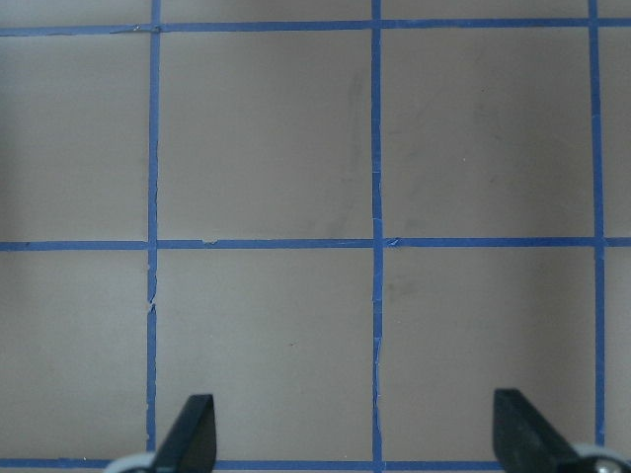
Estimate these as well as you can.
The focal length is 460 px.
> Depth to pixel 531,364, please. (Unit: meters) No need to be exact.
0.49 meters
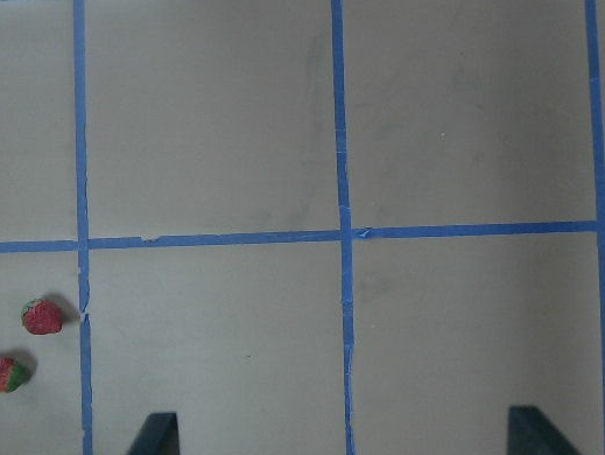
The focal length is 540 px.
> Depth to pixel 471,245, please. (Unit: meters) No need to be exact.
0.50 meters
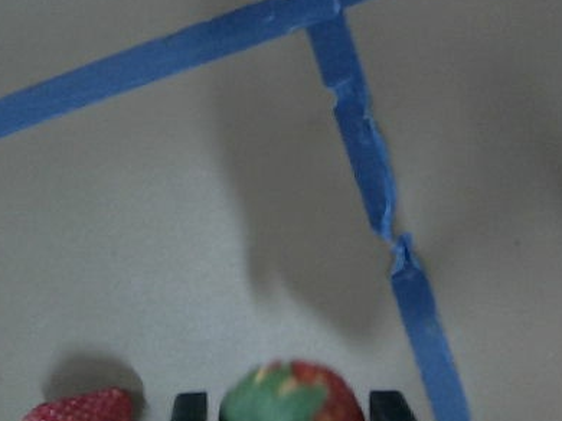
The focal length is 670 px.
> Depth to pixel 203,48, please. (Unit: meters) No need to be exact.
0.17 meters
